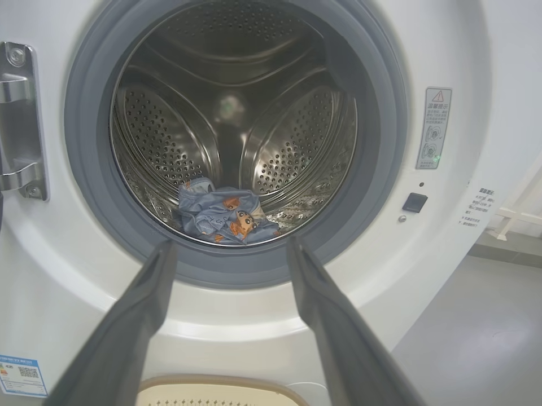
Query: Find the distance between the blue energy sticker at pixel (18,373) and the metal hinge at pixel (16,121).
(A) 38.3 cm
(B) 25.0 cm
Result: A
Query: Which lies at a shorter distance from the camera: the blue energy sticker at pixel (18,373) or pixel (99,67)?
(A) the blue energy sticker at pixel (18,373)
(B) pixel (99,67)
Result: B
Query: Could you check if the metal hinge at pixel (16,121) is closer to the camera than 50 cm?
(A) Yes
(B) No
Result: A
Query: I'd like the distance from the camera to pixel (91,163).
(A) 54.4 cm
(B) 36.8 cm
(C) 24.8 cm
(D) 80.4 cm
Result: C
